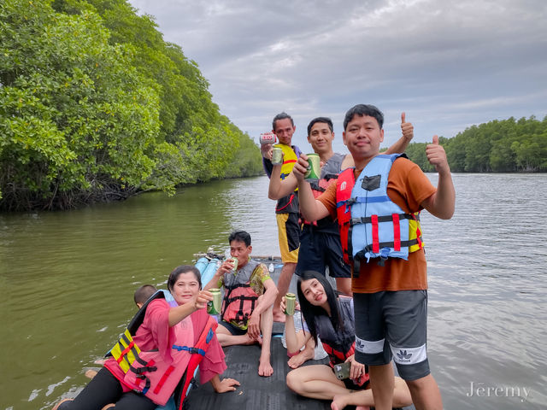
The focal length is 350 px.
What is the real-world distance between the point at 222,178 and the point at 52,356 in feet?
202

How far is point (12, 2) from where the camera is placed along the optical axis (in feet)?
41.5

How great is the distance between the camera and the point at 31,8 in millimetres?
13227

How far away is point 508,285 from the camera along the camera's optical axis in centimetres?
710

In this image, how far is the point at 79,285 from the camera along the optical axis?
697 centimetres

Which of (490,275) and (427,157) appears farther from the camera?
(490,275)

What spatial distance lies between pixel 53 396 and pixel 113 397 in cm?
149

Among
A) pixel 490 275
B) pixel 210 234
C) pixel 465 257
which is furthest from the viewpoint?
pixel 210 234

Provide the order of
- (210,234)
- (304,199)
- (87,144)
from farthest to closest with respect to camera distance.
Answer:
(87,144) > (210,234) > (304,199)

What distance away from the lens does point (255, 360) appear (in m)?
3.60

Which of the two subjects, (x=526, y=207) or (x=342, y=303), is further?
(x=526, y=207)

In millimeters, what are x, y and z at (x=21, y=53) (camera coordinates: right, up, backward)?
(-9484, 5716, -13062)

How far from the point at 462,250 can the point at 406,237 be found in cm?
914

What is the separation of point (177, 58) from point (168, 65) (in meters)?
9.16

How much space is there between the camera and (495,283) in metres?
7.25

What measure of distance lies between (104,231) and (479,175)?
231 ft

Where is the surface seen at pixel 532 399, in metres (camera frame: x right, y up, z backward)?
(2.83, -2.12, -3.78)

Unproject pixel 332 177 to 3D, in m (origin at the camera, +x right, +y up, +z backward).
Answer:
(0.65, 0.31, -3.84)

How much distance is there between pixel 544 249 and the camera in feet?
32.3

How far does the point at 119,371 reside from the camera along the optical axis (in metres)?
2.77

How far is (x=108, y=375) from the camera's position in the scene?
2.76m

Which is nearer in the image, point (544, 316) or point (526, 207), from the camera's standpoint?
point (544, 316)

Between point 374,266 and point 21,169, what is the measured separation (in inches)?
686
